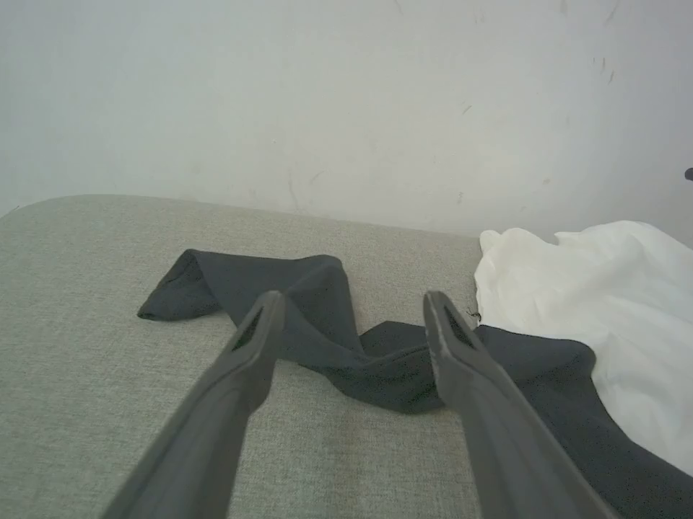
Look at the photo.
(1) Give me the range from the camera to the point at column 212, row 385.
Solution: 7.2 centimeters.
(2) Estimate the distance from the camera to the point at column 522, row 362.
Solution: 20.2 centimeters.
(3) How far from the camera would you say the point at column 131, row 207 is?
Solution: 39.1 centimeters.
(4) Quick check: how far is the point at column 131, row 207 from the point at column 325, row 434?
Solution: 33.8 centimeters.
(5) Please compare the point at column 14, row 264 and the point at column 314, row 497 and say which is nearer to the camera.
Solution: The point at column 314, row 497.
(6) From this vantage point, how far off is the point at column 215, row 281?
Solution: 24.6 centimeters.
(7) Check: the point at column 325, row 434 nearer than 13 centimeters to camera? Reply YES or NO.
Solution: NO.
